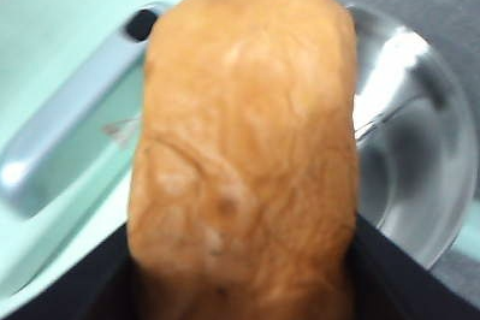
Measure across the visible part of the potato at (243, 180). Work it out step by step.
Real size ≈ 4.5 cm
Edge pixels: (131, 180), (357, 180)
Apparent size = 357 - 131 = 226 px
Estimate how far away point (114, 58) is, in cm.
29.2
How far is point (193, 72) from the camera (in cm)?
10.4
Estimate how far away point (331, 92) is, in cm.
10.5
